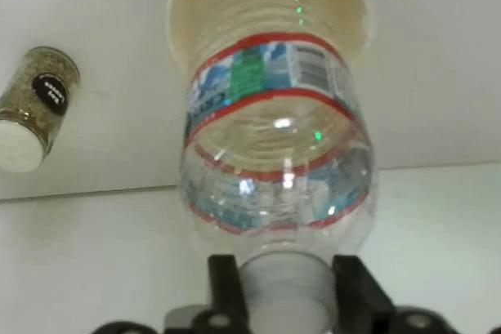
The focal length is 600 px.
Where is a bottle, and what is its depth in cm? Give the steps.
Pixel: (279, 142)
Edge pixels: (183, 144), (369, 137)
Apparent span = √((369 - 183)² + (144 - 137)²) = 186 px
True span ≈ 5.9 cm
Distance from the camera = focal length × true span / apparent span = 600 × 5.9 / 186 = 19.0 cm
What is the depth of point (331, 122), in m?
0.18
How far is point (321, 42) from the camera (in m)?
0.21
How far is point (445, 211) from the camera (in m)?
0.41
